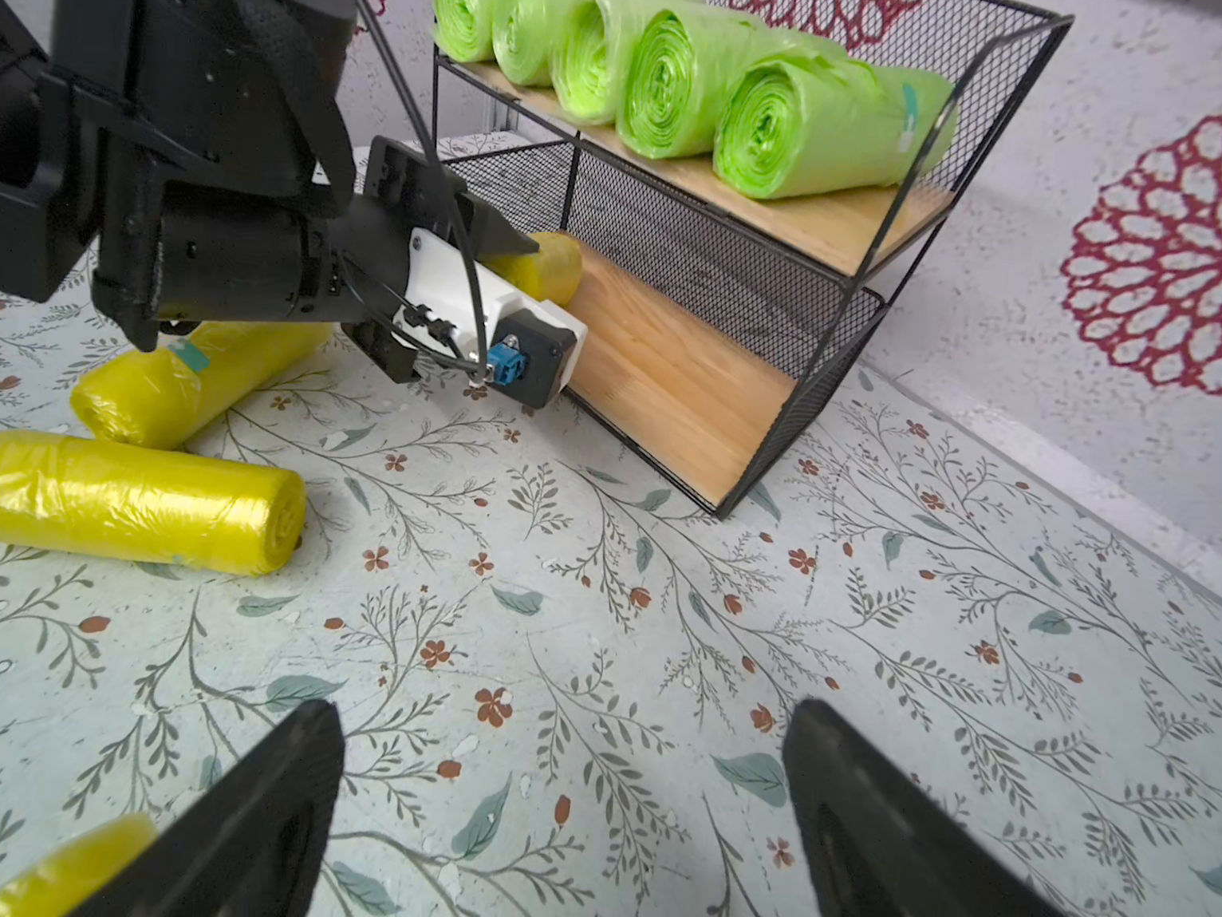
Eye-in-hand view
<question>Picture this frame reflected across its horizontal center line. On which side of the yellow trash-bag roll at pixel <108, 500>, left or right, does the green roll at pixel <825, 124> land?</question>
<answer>right</answer>
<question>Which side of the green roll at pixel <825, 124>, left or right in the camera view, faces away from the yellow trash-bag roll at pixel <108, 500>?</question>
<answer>right</answer>
